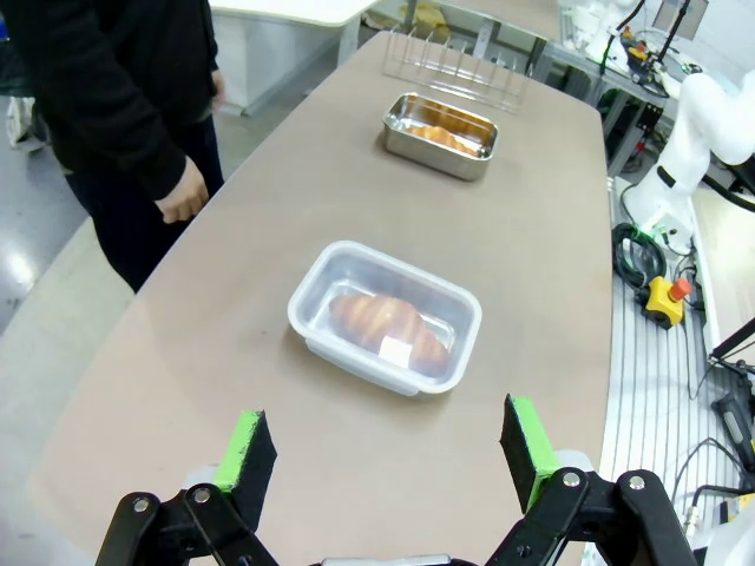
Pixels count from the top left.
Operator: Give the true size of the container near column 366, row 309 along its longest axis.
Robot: 19.7 centimeters.
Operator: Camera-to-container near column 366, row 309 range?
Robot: 47.6 centimeters.
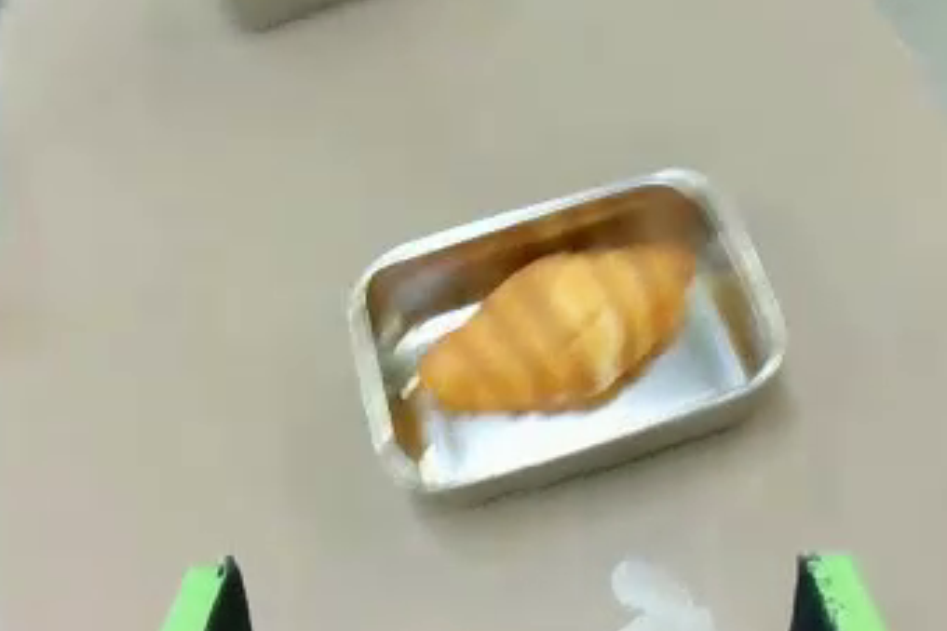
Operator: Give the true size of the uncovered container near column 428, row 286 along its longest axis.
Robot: 19.2 centimeters.
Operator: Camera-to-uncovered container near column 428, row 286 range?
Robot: 50.5 centimeters.
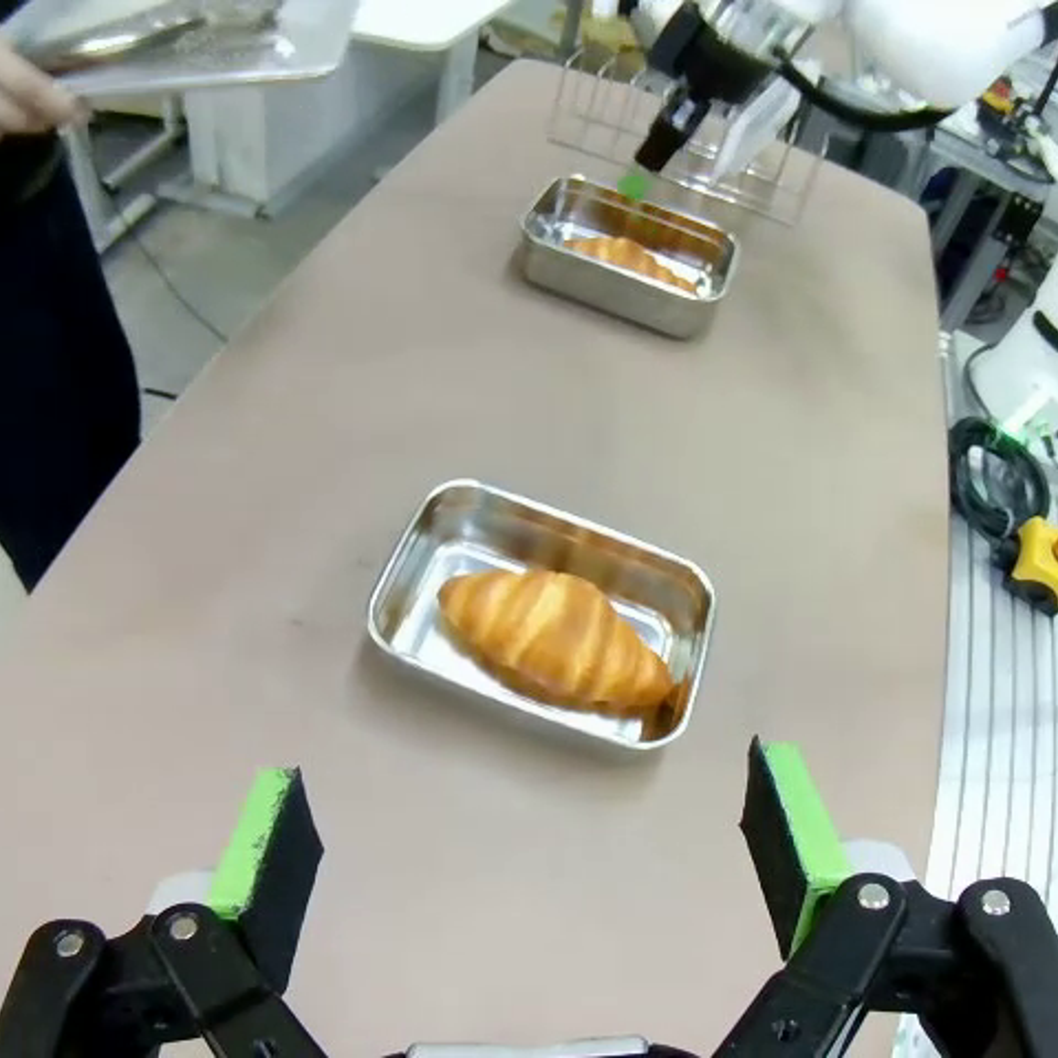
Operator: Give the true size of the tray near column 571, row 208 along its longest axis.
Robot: 19.4 centimeters.
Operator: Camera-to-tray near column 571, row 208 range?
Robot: 72.8 centimeters.
